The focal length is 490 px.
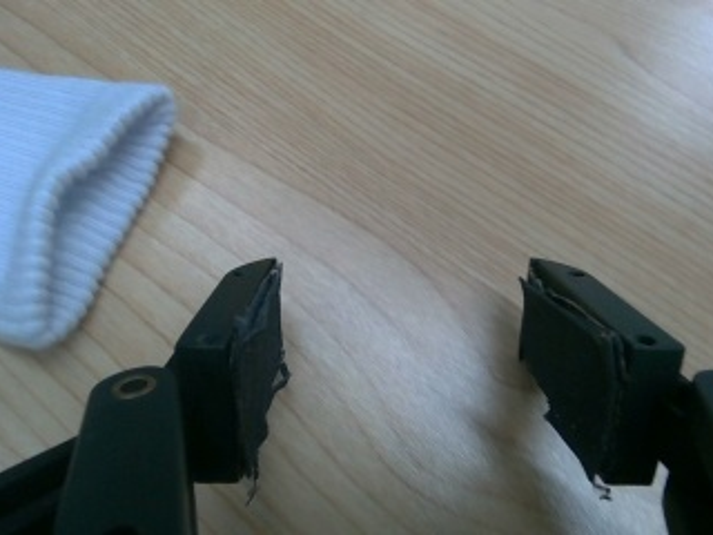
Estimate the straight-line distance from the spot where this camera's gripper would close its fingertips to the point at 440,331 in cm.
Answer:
1.1

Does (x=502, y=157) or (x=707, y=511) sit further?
(x=502, y=157)

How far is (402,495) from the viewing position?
98 mm

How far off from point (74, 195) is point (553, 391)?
0.11 meters

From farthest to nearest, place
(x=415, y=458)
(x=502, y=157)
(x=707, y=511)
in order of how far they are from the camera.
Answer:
(x=502, y=157), (x=415, y=458), (x=707, y=511)

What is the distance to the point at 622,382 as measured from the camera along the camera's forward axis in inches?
2.60

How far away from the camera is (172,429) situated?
5.7 centimetres

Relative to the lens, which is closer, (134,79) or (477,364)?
(477,364)

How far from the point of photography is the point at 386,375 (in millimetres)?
108

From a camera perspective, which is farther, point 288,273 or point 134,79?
point 134,79

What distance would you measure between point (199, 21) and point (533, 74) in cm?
10.4

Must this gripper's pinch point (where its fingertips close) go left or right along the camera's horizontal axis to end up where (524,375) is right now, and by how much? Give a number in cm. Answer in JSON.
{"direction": "right", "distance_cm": 2.8}

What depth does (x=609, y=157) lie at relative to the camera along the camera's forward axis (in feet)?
0.42

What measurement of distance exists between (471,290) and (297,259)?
0.140 ft

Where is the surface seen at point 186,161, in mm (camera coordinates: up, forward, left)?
(29, 131, 46)

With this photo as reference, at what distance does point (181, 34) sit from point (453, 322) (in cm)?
12.0

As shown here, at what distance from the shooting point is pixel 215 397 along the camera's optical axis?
0.07 meters

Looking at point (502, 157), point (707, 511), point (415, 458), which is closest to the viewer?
point (707, 511)

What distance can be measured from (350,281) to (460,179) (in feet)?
0.13

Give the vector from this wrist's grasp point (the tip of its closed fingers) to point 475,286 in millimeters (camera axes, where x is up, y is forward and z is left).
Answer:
(4, 3, -19)

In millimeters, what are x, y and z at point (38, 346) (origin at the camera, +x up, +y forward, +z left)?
(-17, 104, 69)

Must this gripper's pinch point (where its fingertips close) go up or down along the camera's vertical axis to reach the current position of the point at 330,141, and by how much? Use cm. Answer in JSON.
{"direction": "up", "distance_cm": 4.3}

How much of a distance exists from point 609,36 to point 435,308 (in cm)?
10.5

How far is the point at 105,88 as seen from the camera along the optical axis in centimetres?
12.6

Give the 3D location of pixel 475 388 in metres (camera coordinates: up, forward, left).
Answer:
(-0.027, 0.106, -0.026)

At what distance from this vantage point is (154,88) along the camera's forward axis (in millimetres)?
120

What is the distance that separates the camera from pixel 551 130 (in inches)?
5.24
